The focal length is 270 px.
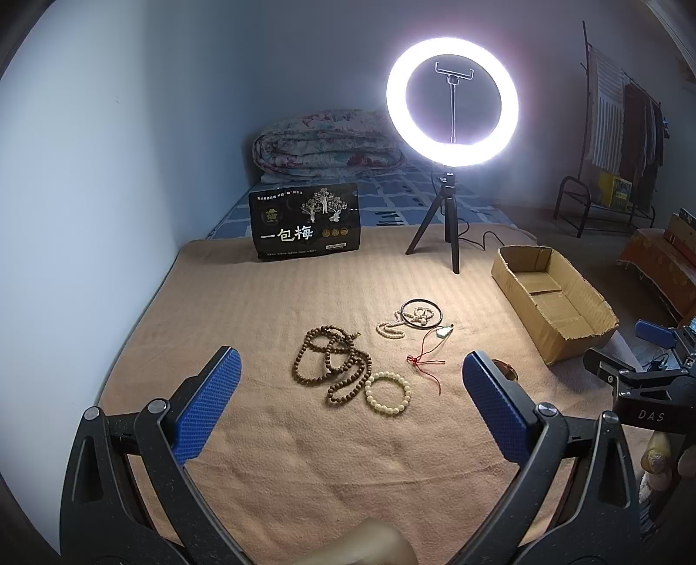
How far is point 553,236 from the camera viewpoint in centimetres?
137.5

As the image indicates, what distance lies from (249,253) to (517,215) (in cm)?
183.2

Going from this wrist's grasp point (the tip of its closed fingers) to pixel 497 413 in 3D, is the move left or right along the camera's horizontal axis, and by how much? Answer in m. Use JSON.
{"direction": "right", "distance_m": 0.051}

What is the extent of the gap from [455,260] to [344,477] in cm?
45.4

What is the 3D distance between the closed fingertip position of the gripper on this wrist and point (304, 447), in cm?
20.9

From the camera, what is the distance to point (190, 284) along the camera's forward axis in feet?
1.654

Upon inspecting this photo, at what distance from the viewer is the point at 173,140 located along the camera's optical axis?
52.5 centimetres

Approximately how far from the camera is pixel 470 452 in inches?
9.07

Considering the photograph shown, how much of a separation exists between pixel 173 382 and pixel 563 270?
74.6 centimetres

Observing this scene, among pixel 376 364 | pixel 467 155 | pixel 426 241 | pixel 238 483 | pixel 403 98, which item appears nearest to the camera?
pixel 238 483

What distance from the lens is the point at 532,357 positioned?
0.329m

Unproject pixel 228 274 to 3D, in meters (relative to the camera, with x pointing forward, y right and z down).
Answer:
(0.538, -0.261, 0.000)

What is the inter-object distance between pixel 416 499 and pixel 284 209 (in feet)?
1.788

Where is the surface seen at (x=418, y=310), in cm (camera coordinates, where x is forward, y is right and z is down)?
(43.8, 11.7, 6.1)

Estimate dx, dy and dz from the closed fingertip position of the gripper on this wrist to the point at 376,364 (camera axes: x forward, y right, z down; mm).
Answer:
(217, 38, 88)

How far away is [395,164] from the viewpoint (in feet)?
3.906

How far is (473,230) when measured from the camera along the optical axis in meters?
0.684

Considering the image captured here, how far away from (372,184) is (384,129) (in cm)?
27.2

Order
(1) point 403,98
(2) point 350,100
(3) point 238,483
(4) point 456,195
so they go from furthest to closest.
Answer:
(2) point 350,100 → (4) point 456,195 → (1) point 403,98 → (3) point 238,483

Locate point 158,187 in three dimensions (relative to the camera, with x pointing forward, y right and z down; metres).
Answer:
(0.490, -0.450, -0.205)

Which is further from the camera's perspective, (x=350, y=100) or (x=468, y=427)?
(x=350, y=100)

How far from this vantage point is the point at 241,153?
1044 mm

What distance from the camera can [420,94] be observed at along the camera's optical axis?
39.4cm

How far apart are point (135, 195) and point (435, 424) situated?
65.9 cm

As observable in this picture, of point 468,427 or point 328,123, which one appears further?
point 328,123

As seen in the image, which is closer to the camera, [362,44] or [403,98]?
[403,98]

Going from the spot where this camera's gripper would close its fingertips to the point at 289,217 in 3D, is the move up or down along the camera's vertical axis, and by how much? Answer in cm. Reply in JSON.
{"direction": "up", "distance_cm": 15.6}
